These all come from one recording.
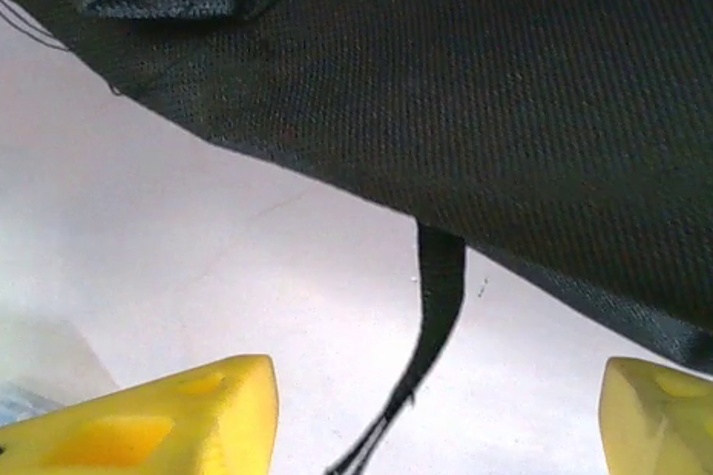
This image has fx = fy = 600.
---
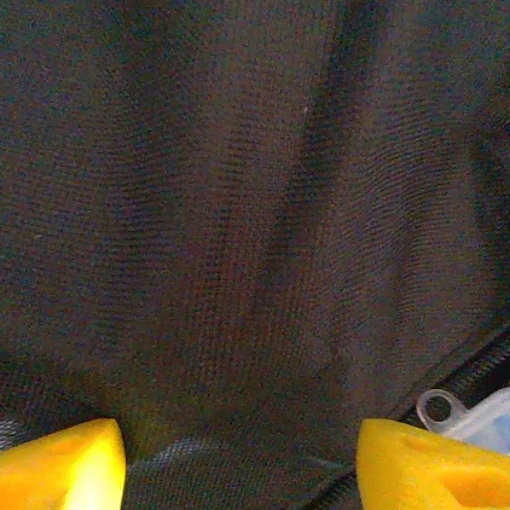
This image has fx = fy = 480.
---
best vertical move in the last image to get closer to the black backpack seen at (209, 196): up
